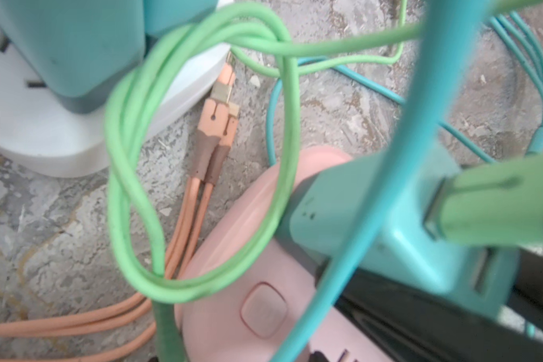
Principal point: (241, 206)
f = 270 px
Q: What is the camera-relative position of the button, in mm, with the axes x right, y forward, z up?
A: [10, 95, -30]
